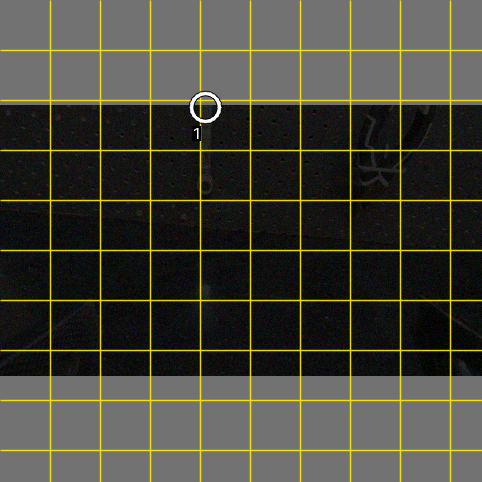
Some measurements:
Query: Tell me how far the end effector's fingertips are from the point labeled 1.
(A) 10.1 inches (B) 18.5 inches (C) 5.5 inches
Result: A
